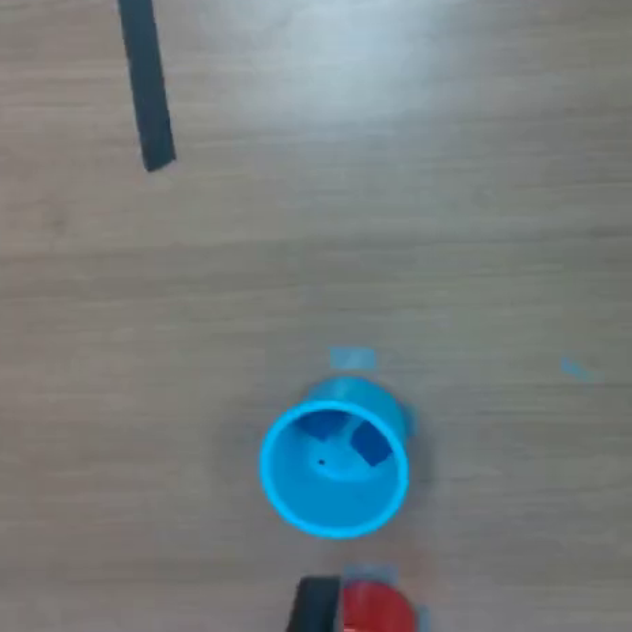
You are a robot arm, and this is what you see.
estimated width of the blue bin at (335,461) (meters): 0.111
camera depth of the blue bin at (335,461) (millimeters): 620
